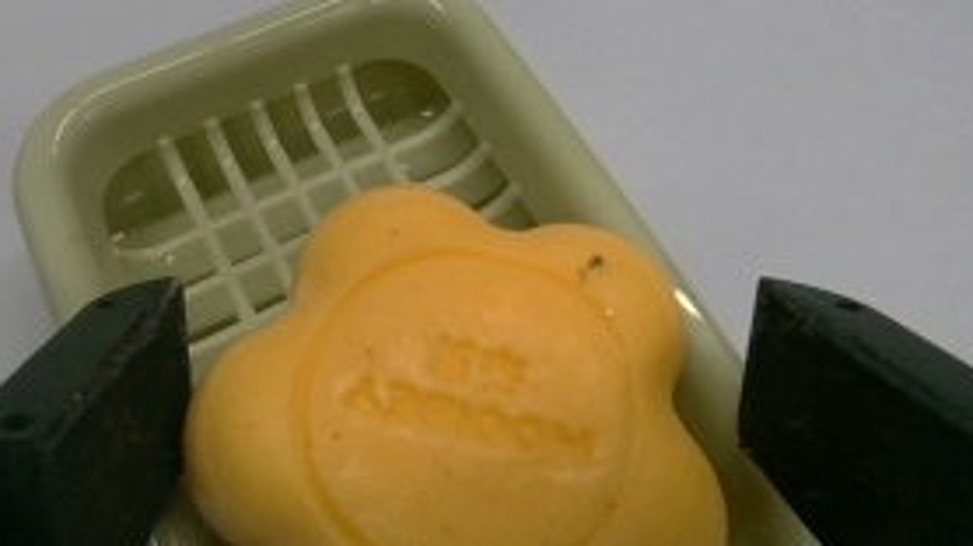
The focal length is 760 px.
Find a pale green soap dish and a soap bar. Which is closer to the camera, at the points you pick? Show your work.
Pale green soap dish: pixel (365, 89), depth ~ 14.4 cm
Soap bar: pixel (442, 460), depth ~ 8.2 cm
Depths: 8.2 < 14.4
Closer to the camera: soap bar
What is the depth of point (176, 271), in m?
0.130
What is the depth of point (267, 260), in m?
0.131
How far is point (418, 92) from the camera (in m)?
0.143
